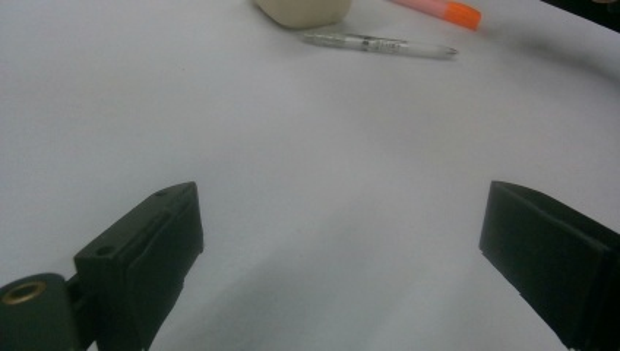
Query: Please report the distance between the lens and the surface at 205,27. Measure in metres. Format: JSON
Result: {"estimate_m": 0.259}
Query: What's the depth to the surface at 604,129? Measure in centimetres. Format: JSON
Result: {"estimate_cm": 26.6}
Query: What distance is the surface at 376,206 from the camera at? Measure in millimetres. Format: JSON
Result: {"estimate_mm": 172}
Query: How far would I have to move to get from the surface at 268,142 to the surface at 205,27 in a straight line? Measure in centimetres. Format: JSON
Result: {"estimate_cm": 13.8}
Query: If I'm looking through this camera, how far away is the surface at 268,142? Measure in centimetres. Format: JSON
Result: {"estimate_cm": 18.8}
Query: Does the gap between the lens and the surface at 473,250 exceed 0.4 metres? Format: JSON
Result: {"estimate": false}
